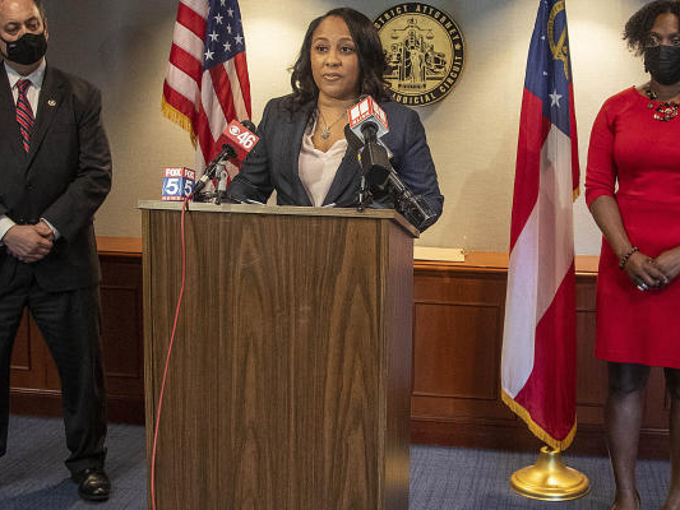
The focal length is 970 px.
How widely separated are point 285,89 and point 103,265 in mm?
1230

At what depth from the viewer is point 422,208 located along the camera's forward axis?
87.1 inches

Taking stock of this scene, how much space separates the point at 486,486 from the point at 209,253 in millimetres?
2184

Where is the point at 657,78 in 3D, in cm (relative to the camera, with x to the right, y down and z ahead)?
(99, -56, 312)

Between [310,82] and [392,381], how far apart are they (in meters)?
0.94

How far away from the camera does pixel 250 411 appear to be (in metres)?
2.09

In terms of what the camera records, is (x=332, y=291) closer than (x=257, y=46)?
Yes

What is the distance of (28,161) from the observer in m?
3.28

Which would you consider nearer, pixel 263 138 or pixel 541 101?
pixel 263 138

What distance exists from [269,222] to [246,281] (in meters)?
0.14

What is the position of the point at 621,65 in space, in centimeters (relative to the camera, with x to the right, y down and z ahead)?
(128, -87, 452)

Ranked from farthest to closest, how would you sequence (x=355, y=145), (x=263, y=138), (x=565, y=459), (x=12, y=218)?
(x=565, y=459) → (x=12, y=218) → (x=263, y=138) → (x=355, y=145)

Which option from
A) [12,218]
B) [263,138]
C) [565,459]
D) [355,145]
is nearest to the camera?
[355,145]

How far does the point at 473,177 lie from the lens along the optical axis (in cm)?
464

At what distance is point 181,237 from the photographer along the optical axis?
205 cm

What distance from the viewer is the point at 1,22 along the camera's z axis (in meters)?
3.21

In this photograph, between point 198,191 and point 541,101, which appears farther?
point 541,101

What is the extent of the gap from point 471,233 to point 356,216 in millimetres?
2745

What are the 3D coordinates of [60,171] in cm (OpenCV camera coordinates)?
(-99, -29, 335)

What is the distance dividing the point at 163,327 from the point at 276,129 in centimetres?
77

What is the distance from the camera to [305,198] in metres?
2.57

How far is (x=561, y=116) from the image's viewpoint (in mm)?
3654

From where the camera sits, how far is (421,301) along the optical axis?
4.20m
